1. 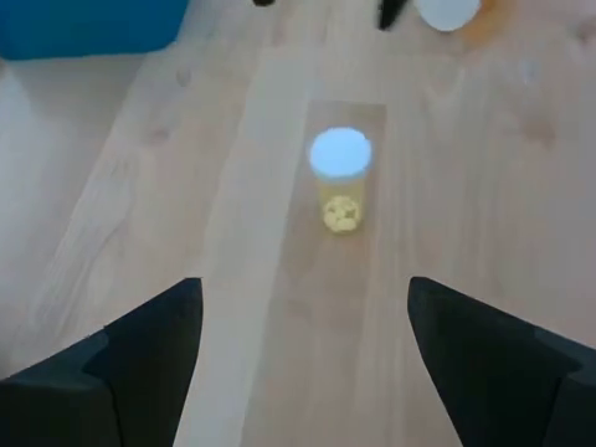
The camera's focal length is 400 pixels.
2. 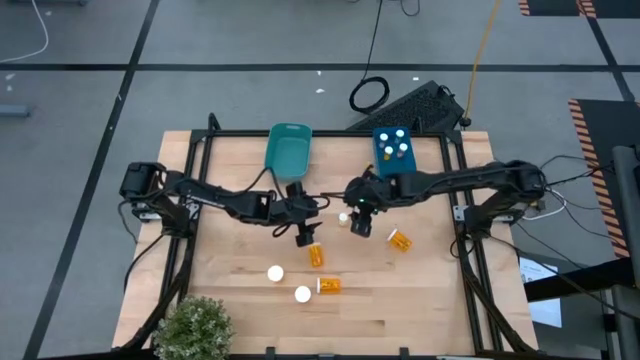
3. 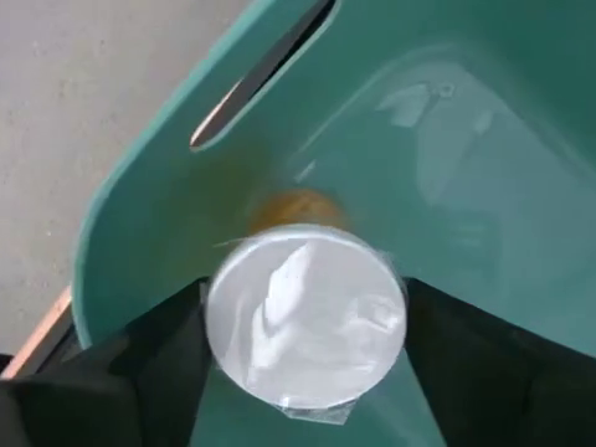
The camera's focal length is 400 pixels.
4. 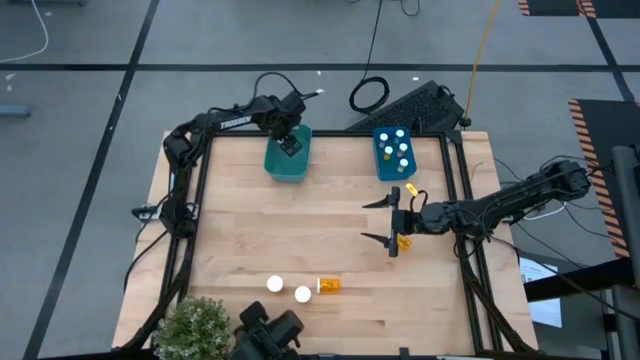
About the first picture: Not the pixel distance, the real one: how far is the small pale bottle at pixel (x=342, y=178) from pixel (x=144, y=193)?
141 mm

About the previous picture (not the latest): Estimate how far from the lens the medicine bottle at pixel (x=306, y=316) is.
86 mm

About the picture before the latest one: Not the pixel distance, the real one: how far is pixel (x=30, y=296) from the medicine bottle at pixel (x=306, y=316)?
1350 mm

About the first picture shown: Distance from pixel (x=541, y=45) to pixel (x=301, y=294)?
219 mm

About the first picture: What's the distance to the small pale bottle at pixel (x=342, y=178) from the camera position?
168 mm

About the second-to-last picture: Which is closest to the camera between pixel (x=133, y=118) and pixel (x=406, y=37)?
Pixel (x=406, y=37)

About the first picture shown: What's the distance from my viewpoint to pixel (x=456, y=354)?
87 mm

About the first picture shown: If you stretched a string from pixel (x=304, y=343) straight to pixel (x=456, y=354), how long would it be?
118 mm

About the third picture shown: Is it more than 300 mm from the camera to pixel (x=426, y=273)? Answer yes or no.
No

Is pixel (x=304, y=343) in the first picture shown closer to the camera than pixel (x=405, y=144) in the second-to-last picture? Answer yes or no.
No

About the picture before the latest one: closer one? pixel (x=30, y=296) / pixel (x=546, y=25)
Pixel (x=546, y=25)

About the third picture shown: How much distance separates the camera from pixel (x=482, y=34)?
125 mm

